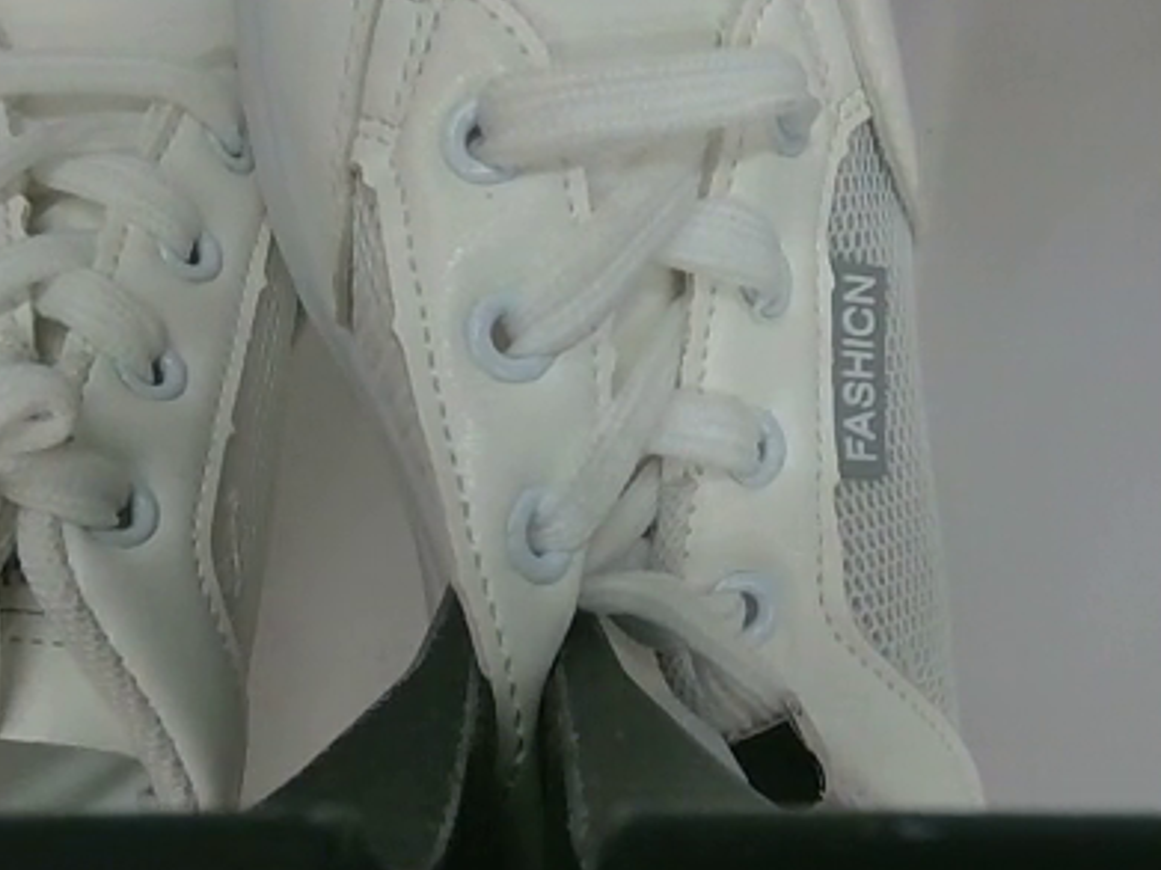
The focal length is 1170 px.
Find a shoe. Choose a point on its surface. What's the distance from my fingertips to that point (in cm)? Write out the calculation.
Where the fingertips would meet: at (519, 595), depth ≈ 14.9 cm
Shoe: at (577, 81), depth ≈ 11.7 cm
Forward = object depth − fingertip depth = 11.7 − 14.9 = -3.2 cm
Right of the fingertips ≈ 0.6 cm
Down from the fingertips ≈ -5.6 cm
Total distance = √(forward² + right² + down²) = √((-3.2)² + 0.6² + (-5.6)²) = 6.5 cm
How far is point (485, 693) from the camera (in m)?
0.102
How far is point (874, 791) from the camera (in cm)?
12.0
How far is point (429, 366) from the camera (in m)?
0.113
